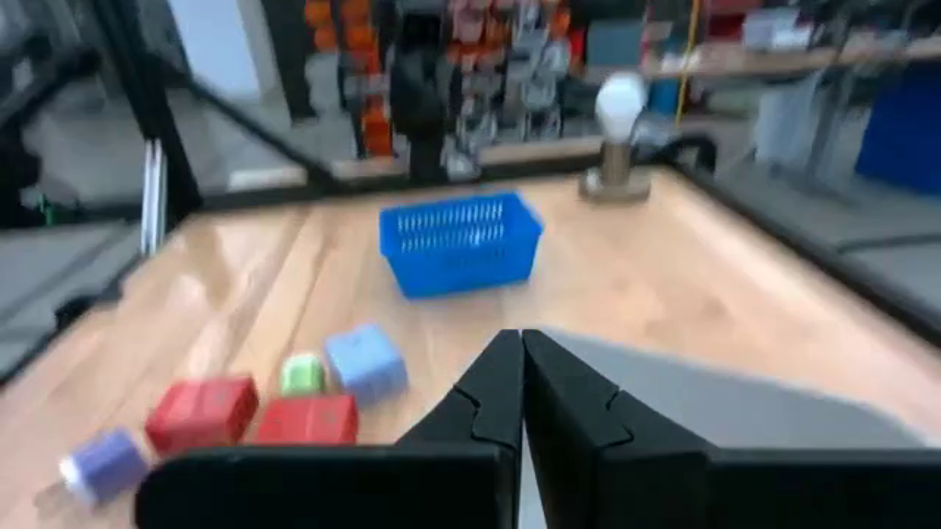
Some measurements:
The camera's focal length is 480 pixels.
Q1. With x increasing rightward in the image, would sorting the list [the light blue block seen at (x=368, y=362), the red block seen at (x=200, y=418)] by descending x leave it unchanged?
A1. yes

Q2. If you tore the picture into two strips with a vertical tear separating the light blue block seen at (x=368, y=362) from the red block seen at (x=200, y=418), which strip would the light blue block seen at (x=368, y=362) be on, the left or right strip?
A2. right

